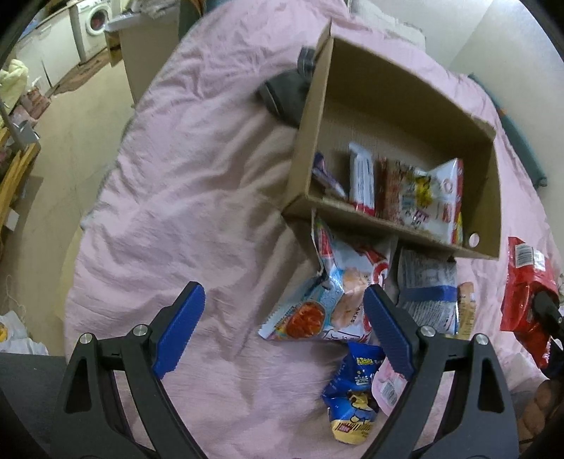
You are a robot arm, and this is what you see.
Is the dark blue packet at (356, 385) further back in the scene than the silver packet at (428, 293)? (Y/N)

N.

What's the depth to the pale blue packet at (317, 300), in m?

The depth is 0.145 meters.

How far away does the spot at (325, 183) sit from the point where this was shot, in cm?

I'd say 22.4 centimeters.

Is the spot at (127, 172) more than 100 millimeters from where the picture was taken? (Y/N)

Y.

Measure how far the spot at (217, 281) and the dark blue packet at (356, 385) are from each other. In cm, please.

Close to 15.0 centimeters.

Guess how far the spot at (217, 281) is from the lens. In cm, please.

I'd say 17.5 centimeters.

